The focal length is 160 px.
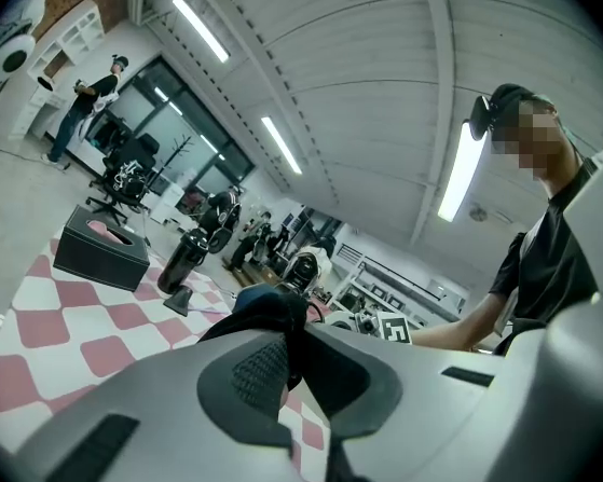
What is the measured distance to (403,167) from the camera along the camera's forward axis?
6.117ft

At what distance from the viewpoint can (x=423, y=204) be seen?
1.916 metres

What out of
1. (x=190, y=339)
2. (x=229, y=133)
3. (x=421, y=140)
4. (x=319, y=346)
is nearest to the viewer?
(x=319, y=346)

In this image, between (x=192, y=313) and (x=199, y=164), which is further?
(x=199, y=164)

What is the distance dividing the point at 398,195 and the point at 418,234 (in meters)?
0.799

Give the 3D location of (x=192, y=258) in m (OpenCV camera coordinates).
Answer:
(-0.305, 0.049, 0.404)

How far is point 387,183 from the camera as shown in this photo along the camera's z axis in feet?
7.581

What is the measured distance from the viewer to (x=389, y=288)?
2.512m

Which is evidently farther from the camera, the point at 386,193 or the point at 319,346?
the point at 386,193

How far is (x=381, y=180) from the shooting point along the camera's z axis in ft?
7.685

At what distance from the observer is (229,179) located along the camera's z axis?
150.09 inches

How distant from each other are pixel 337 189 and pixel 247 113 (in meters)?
2.473

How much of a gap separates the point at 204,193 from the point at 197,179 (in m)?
0.372

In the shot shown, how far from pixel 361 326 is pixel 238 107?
13.324 ft

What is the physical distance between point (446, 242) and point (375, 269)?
4.228ft

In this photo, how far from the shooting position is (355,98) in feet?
4.843

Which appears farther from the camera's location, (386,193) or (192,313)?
(386,193)

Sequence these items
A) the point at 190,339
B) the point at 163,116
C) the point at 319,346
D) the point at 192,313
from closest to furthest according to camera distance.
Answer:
the point at 319,346 → the point at 190,339 → the point at 192,313 → the point at 163,116

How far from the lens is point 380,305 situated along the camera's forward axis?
2.384 meters

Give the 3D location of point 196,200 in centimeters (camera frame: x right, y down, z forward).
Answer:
(-245.9, -97.8, 338.2)

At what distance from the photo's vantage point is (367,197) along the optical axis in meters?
2.938

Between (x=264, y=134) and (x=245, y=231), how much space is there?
2.420 m

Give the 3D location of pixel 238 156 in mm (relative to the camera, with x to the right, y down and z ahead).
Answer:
(-1594, -2181, 3771)
